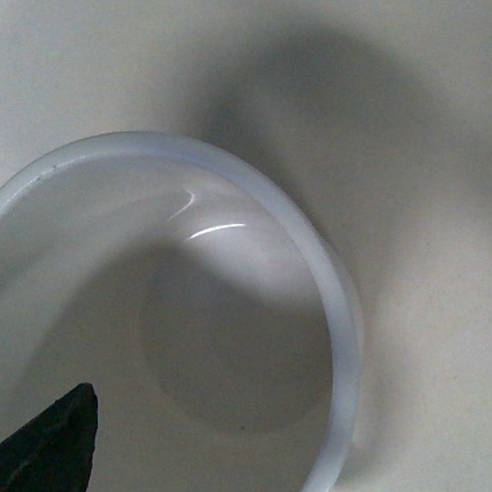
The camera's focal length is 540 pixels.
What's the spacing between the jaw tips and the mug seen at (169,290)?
10.2cm
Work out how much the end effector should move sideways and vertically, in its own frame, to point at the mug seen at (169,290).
left by 4.6cm; down by 2.8cm
